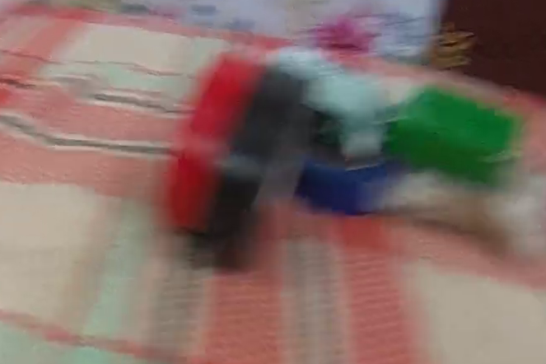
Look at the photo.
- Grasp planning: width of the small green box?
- 6.0cm wide.
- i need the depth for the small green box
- That's 28.5cm.
